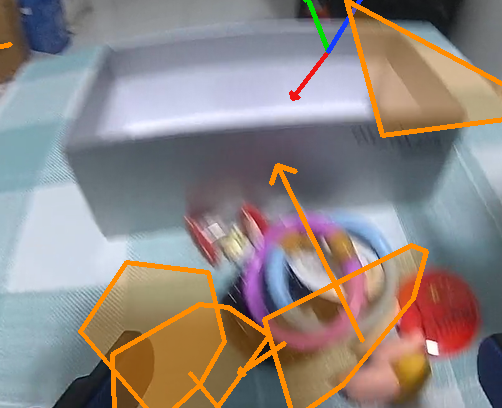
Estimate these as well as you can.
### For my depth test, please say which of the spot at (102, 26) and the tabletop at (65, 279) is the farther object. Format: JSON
{"answer": "spot at (102, 26)"}

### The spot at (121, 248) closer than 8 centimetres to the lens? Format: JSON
{"answer": false}

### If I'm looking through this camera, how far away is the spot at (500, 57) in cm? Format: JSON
{"answer_cm": 40.9}

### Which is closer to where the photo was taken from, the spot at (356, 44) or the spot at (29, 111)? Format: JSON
{"answer": "spot at (356, 44)"}

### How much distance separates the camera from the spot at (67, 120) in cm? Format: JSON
{"answer_cm": 26.7}

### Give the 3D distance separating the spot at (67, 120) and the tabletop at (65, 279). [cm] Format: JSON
{"answer_cm": 14.1}

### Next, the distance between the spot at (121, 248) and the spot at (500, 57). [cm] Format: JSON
{"answer_cm": 50.4}

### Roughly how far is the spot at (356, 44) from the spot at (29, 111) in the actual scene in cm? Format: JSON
{"answer_cm": 26.0}

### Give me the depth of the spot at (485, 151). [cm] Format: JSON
{"answer_cm": 22.7}

